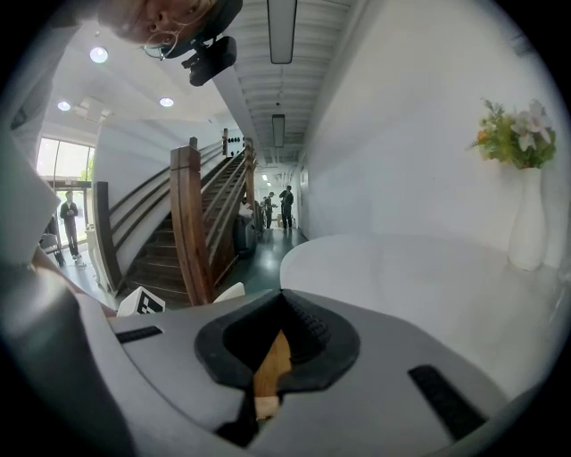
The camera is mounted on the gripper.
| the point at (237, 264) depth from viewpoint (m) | 2.00 |
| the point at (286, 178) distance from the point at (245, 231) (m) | 2.56 |
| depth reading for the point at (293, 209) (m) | 4.27 |
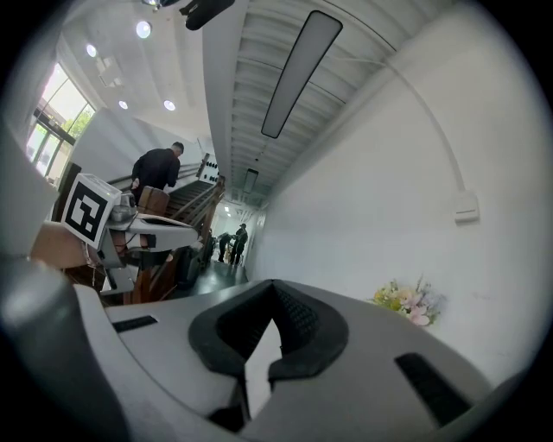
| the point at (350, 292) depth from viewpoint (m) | 0.57 |
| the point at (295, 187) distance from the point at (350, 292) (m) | 1.50 |
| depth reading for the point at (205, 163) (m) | 4.87 |
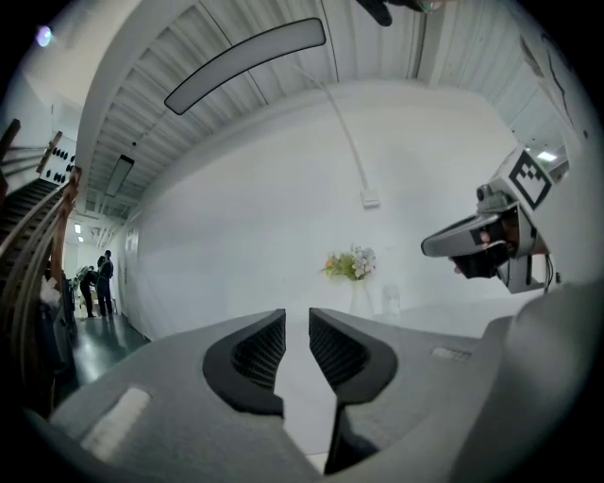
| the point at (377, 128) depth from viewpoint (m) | 0.77 |
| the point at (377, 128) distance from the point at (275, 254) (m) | 1.10 |
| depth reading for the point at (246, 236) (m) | 0.90 |
